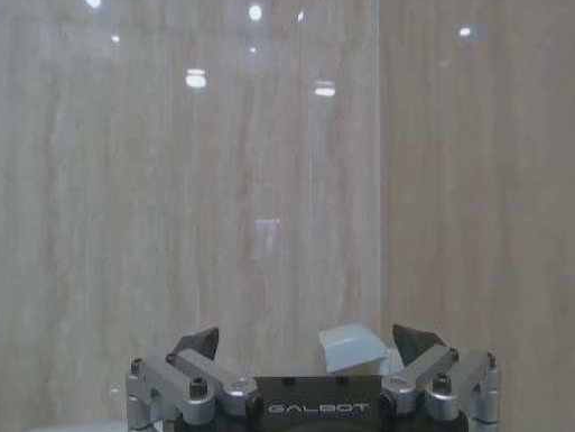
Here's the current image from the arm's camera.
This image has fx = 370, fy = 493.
Where along the depth axis is the point at (395, 183), counting from the camera? Use a full sentence.
The distance from the camera to the point at (395, 183) is 720 mm.
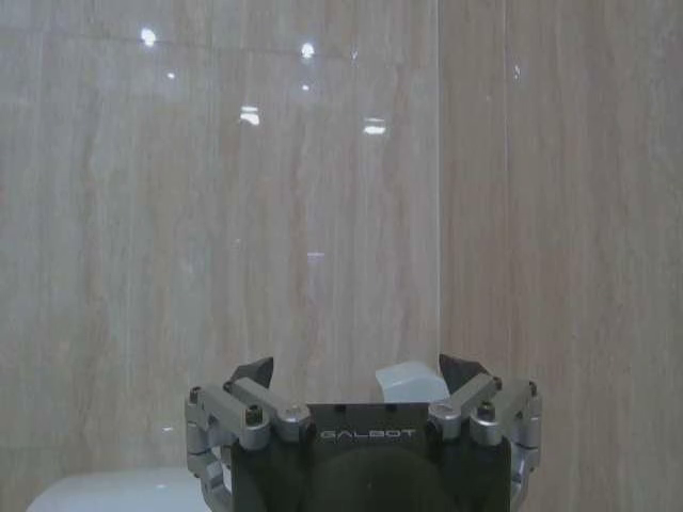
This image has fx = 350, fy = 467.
Where along the depth axis is the point at (614, 450), counting from the camera? Use a full sentence.
The distance from the camera to the point at (614, 450) is 313 mm.
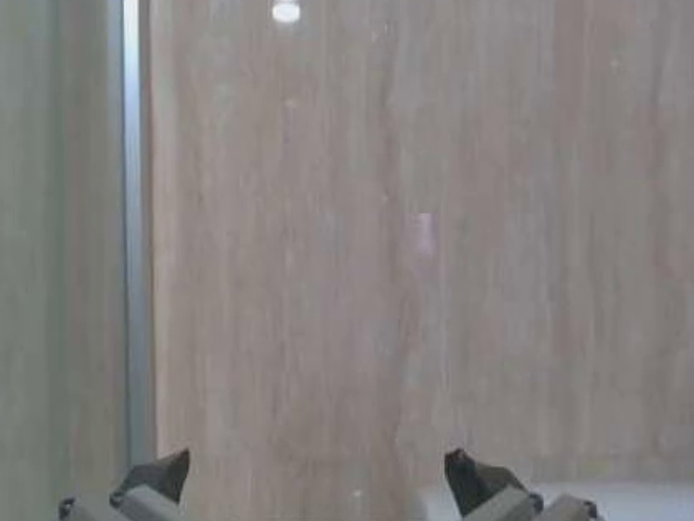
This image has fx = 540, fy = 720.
Where along the depth axis is the point at (658, 394), counting from the camera? Use a full sentence.
The distance from the camera to the point at (658, 394) is 806 mm.
